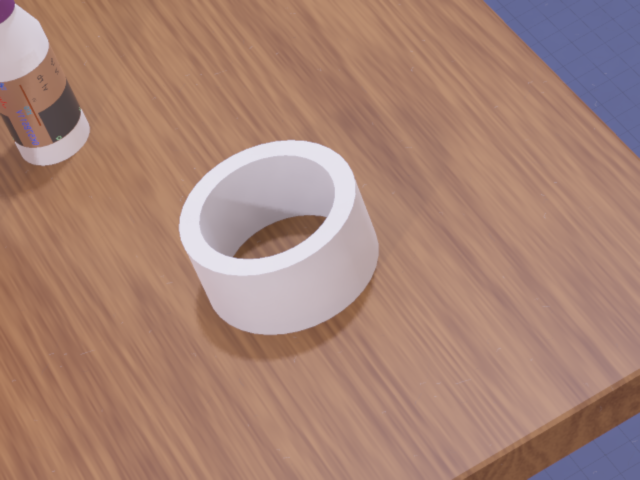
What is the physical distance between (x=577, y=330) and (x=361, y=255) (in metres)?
0.127

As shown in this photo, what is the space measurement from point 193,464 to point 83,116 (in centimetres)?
28.6

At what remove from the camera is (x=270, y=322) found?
3.984 ft

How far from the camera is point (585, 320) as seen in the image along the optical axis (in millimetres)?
1167

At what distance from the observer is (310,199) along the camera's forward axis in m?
1.266

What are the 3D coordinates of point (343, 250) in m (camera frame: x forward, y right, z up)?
(1.201, 0.012, -0.006)

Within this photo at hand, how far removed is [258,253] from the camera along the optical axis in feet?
4.157

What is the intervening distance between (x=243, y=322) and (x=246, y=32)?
0.248 m

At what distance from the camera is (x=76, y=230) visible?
1322mm

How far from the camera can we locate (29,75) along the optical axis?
1.322m

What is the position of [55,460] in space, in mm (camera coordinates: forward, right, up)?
(1203, -139, -116)

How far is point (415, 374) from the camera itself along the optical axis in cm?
117.4

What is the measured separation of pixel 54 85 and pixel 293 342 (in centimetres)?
23.8

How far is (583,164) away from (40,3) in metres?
0.418

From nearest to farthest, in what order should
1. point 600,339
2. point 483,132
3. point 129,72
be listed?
point 600,339 → point 483,132 → point 129,72

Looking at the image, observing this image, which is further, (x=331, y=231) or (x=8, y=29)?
(x=8, y=29)

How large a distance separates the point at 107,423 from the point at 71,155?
219mm

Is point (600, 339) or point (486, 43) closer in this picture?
point (600, 339)

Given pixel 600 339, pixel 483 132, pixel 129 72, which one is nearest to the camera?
pixel 600 339

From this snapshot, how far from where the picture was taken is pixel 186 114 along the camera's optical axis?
136.5cm

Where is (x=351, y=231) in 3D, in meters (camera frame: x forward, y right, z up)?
(1.203, 0.017, 0.004)

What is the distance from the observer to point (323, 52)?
136.9 centimetres
